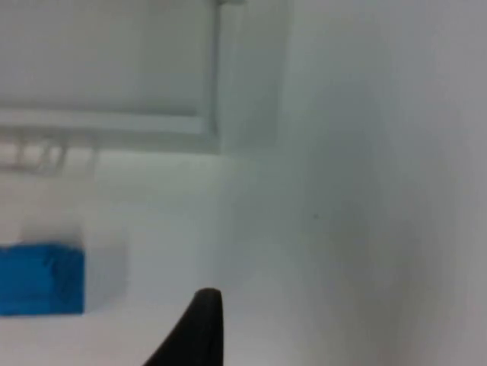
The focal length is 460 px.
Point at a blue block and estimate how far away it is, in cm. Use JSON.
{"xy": [42, 274], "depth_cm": 30.7}
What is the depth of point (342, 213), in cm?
35.9
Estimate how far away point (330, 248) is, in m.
0.35
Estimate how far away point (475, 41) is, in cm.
38.5
